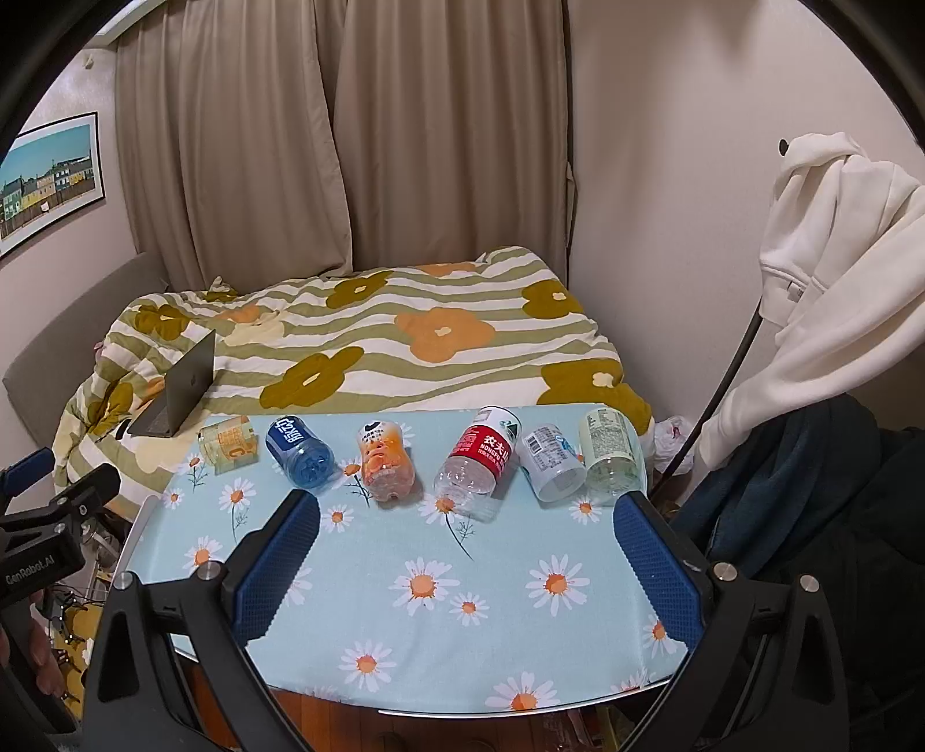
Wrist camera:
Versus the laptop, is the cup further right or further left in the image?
Right

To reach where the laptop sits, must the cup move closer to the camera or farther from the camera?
Farther

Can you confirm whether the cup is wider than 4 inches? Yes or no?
No

